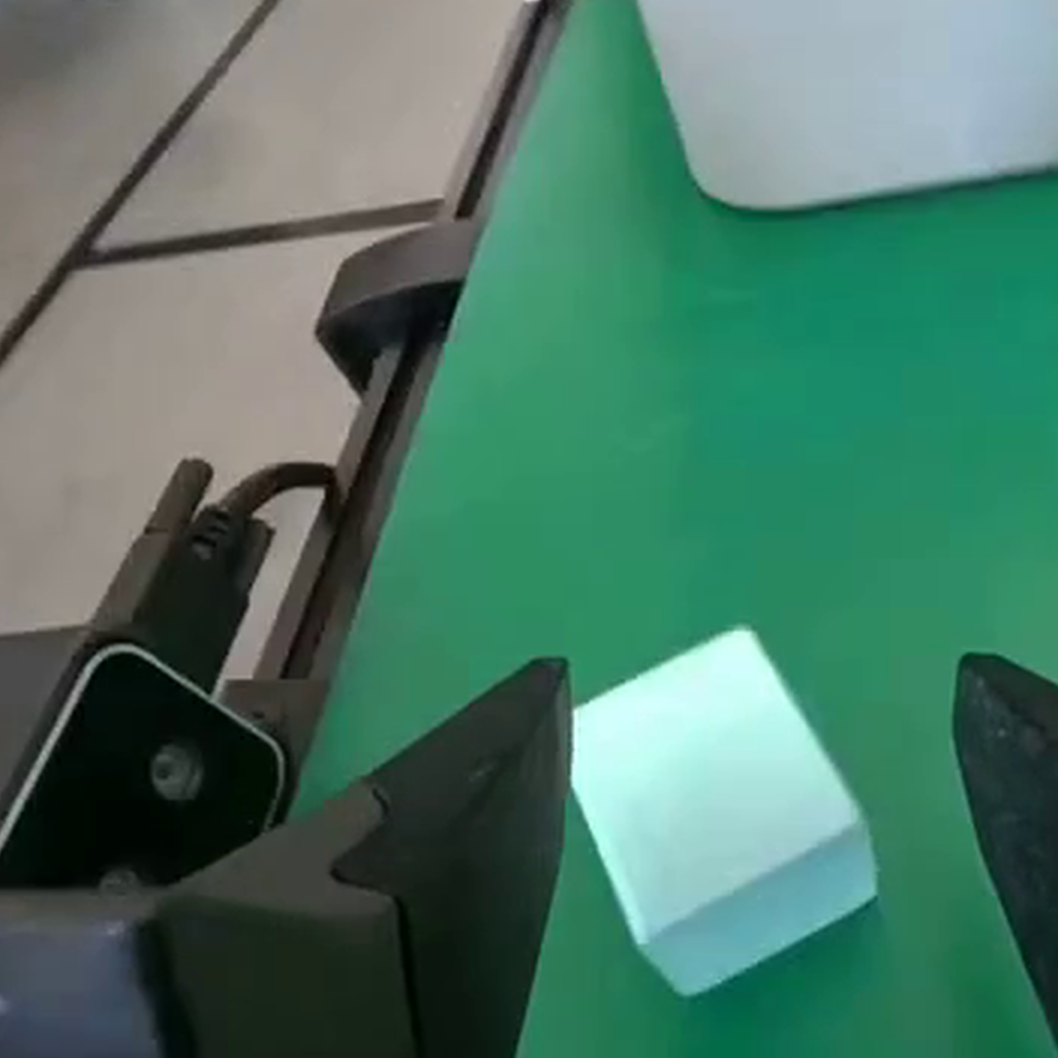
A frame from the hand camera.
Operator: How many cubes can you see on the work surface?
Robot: There is one cube.
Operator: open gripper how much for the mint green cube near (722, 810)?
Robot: Around 30 millimeters across.
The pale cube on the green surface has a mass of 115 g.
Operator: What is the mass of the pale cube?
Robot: 115 g
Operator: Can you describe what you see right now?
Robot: A pale mint block sits between two dark gripper fingers on a green tabletop, with a white round-cornered object further back and a tiled floor off to the left.
